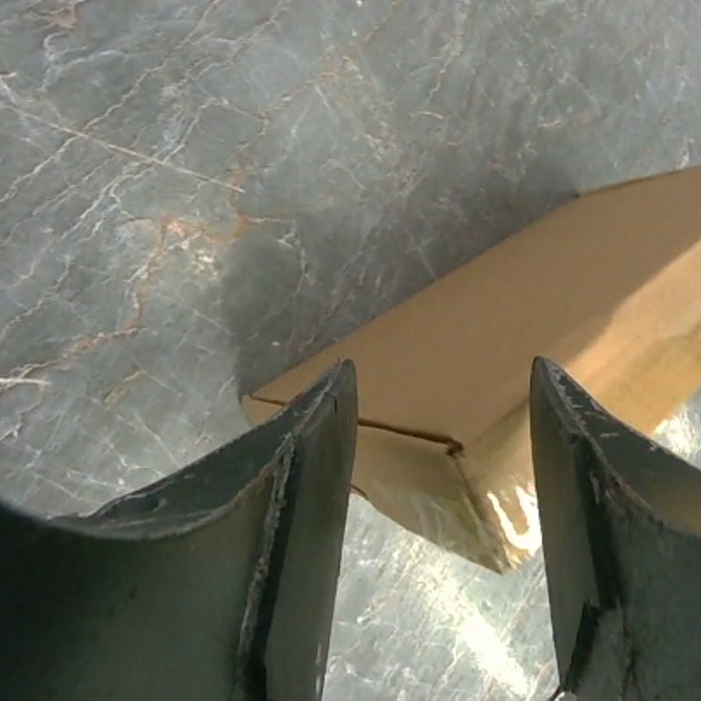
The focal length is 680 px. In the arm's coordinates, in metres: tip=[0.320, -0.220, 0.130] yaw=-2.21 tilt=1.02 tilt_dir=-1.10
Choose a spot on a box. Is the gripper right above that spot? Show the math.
Box: at (641, 282)
Spot straight below the gripper: (246, 342)
Gap right in the picture ≈ 0.066 m
Gap up in the picture ≈ 0.020 m
Picture right, in the arm's axes = (cos(yaw), sin(yaw)) = (cos(-2.21), sin(-2.21)) = (-0.597, -0.803)
Picture up, in the arm's axes = (-sin(yaw), cos(yaw)) = (0.803, -0.597)
Move = gap right × picture right + gap up × picture up = 0.066 × (-0.597, -0.803) + 0.020 × (0.803, -0.597) = (-0.023, -0.065) m
Goal = tip + move = (0.320, -0.220) + (-0.023, -0.065) = (0.297, -0.285) m
Length of the move = √((-0.023)² + (-0.065)²) = 0.069 m
Lined up (within 0.02 m)? 0.069 ≥ 0.02, so no
